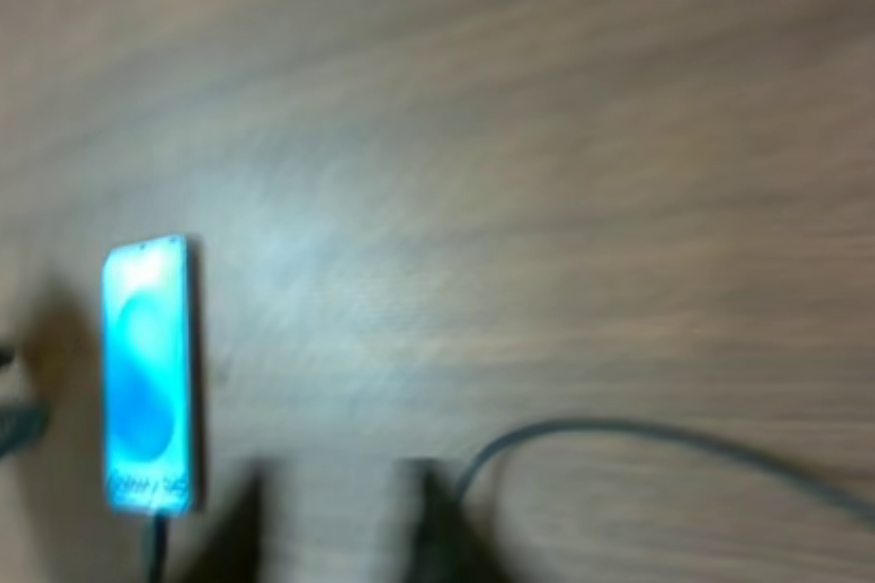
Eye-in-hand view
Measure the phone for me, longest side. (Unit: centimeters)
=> 14.7 centimetres
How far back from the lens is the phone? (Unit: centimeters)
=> 38.7 centimetres
